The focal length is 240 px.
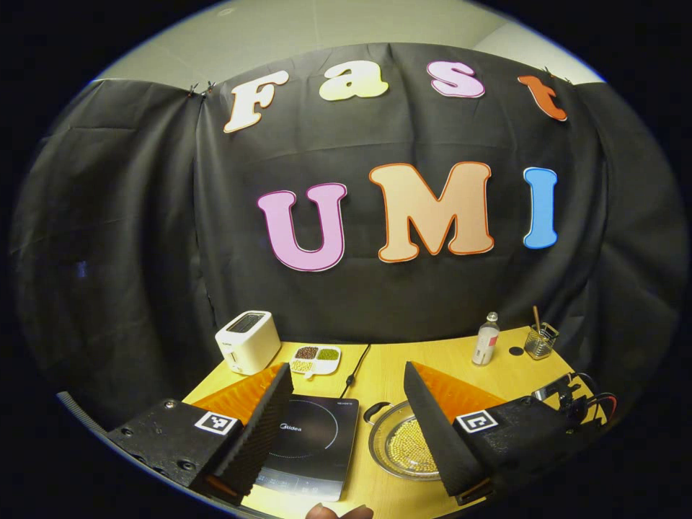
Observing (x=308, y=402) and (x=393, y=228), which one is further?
(x=393, y=228)

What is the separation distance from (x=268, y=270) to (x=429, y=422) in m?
0.716

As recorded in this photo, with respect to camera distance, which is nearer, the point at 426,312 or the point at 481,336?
the point at 481,336

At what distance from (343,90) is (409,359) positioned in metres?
1.002

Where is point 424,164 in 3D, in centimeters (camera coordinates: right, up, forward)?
(21.7, 29.7, 55.9)

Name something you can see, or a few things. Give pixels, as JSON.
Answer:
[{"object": "stick", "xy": [539, 342]}]

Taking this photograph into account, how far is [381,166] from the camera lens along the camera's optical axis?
574 mm

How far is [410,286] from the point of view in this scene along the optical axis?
0.655m

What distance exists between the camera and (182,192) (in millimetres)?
704

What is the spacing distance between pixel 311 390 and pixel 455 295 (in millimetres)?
523

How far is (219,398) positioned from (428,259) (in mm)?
618

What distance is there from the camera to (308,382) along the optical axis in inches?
21.85

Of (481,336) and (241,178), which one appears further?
(241,178)

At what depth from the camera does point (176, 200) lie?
683 mm

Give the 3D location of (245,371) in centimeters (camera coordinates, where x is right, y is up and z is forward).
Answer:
(-29.4, -37.0, 55.1)

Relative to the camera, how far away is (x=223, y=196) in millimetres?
720

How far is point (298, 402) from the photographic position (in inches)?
16.68

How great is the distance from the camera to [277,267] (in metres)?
0.719
